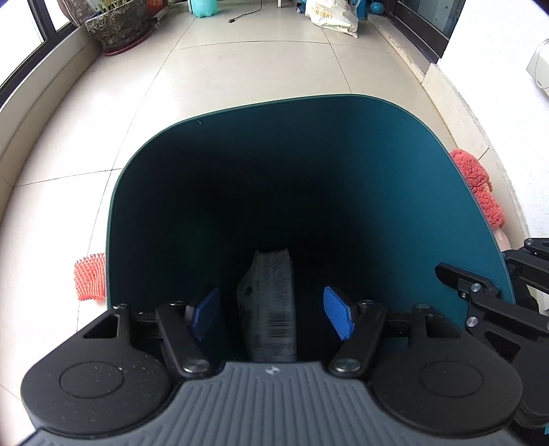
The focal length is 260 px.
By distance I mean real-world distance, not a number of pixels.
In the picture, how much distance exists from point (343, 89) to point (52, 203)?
0.82m

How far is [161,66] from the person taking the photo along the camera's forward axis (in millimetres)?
682

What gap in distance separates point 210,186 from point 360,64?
0.76 metres

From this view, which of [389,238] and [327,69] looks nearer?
[389,238]

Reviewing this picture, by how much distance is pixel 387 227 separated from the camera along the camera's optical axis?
0.779 ft

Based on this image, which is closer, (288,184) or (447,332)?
(447,332)

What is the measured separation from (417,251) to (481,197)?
30.0 centimetres

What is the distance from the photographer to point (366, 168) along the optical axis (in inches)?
8.49

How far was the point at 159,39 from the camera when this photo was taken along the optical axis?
2.601ft

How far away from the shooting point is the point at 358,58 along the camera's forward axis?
69.4 cm

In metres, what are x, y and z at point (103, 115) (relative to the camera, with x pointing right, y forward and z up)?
(-0.496, 0.583, 0.330)

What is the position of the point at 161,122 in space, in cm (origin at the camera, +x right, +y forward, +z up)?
(-27.2, 55.1, 25.8)

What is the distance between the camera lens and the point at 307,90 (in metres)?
0.60

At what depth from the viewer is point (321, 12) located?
0.74m

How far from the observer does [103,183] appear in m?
0.48

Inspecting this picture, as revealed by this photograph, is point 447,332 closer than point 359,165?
Yes

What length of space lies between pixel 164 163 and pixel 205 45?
0.84 m
